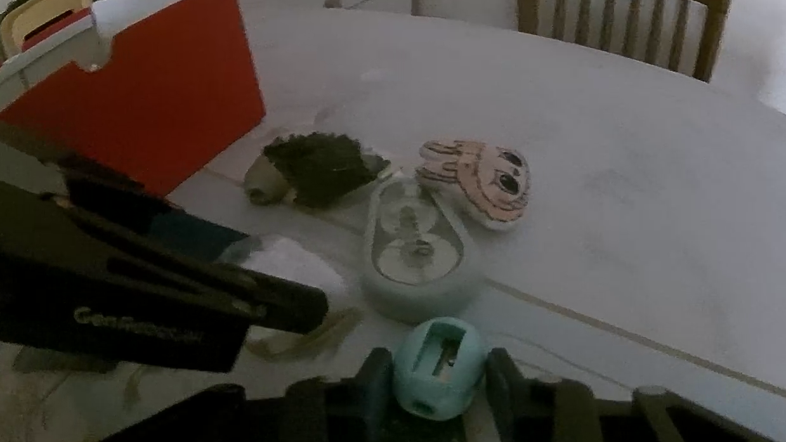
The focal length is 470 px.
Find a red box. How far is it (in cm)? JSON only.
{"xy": [154, 108], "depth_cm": 23.5}
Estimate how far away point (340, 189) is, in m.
0.238
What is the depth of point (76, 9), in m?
0.524
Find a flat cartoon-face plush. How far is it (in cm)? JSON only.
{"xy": [478, 181], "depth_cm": 21.5}
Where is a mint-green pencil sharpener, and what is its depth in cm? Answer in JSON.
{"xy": [439, 375], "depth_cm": 13.9}
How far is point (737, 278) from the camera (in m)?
0.197
